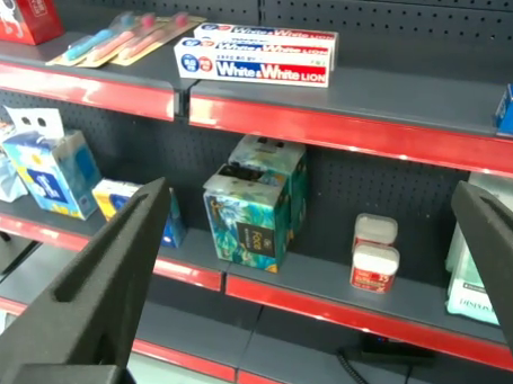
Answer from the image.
Please tell me the depth of the teal carton located at (46, 150) as seen from the camera. I need it in meters. Answer: approximately 0.707 m
Report the depth value at the teal box located at (245, 195). I need it in meters. Answer: approximately 0.626 m
